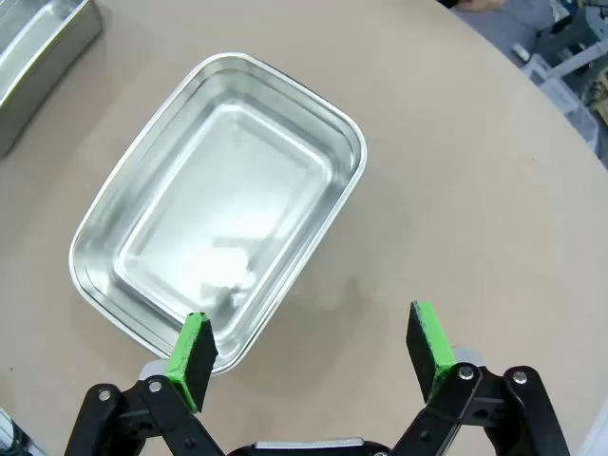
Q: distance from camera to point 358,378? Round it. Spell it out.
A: Twenty-five centimetres
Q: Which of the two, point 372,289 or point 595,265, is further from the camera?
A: Point 595,265
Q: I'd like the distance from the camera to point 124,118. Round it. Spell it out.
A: Twenty-four centimetres
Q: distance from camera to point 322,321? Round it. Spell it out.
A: Twenty-five centimetres
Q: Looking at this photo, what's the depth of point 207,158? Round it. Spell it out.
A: Twenty-five centimetres
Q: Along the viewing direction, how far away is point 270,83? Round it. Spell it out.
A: Twenty-two centimetres
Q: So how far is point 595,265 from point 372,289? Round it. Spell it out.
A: Twenty-eight centimetres
